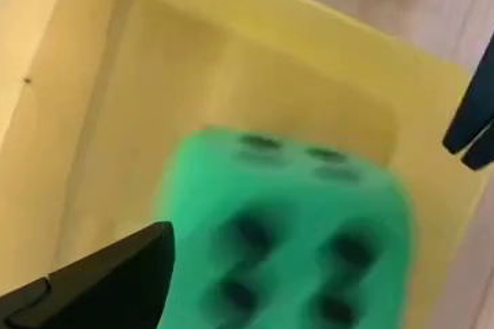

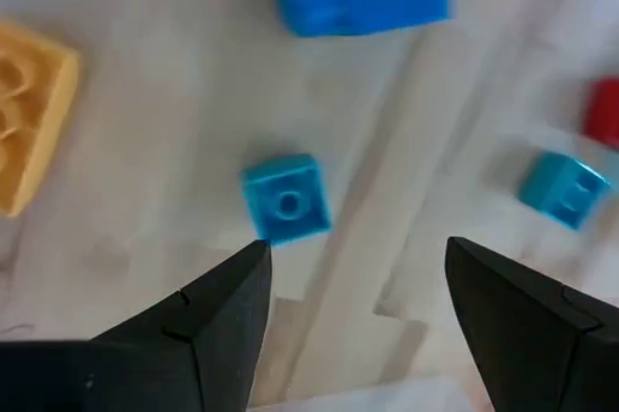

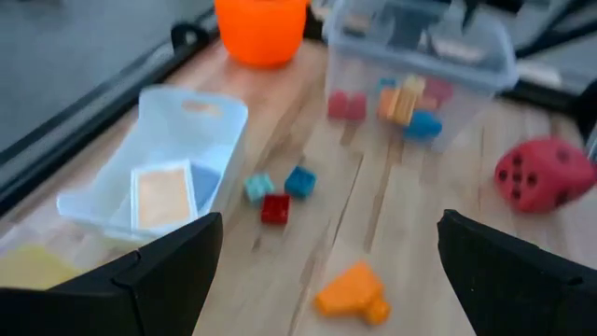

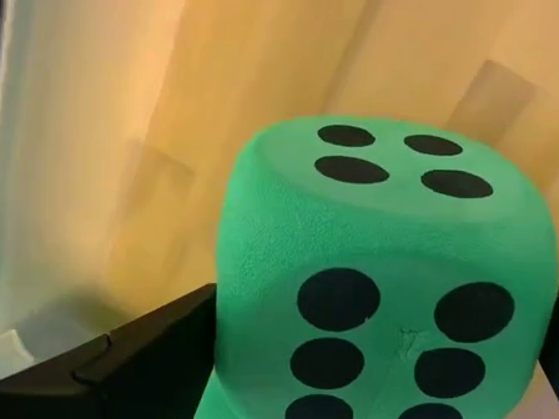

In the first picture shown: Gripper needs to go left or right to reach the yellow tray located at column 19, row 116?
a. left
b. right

a

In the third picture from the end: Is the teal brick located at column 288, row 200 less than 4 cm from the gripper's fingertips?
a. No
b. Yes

a

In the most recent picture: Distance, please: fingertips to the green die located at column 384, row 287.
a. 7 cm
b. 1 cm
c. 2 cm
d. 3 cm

d

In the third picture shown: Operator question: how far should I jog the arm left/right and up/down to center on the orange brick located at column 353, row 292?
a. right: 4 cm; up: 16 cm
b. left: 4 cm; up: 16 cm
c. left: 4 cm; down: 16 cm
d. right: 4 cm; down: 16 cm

d

